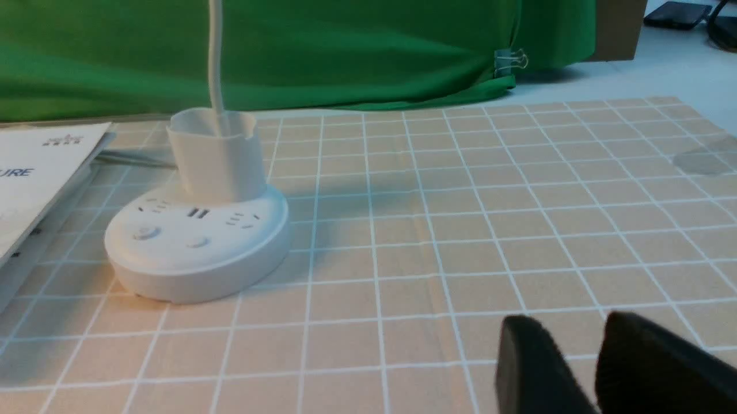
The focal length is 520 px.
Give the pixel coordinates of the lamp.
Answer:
(196,246)

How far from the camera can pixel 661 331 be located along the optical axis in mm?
108

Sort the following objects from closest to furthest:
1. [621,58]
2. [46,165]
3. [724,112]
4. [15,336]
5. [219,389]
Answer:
[219,389] < [15,336] < [46,165] < [724,112] < [621,58]

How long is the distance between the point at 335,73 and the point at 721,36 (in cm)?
61.6

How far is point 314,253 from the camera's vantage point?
0.400 metres

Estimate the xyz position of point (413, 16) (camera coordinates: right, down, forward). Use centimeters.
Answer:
(5.1, -22.2, 59.5)

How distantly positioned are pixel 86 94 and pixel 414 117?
384 millimetres

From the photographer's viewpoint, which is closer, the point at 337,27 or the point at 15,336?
the point at 15,336

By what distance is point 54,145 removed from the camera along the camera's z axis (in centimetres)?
47.6

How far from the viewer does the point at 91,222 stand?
44.4 centimetres

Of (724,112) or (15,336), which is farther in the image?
(724,112)

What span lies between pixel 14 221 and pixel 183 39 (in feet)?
0.989

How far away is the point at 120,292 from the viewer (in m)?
0.369

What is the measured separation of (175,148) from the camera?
395mm

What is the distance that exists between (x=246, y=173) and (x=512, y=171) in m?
0.250

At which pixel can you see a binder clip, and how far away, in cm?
[511, 58], 61.9 cm

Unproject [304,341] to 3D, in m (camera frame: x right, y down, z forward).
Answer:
(-0.040, 0.081, 0.326)

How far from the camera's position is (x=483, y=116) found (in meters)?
0.600

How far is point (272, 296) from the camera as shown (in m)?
0.361
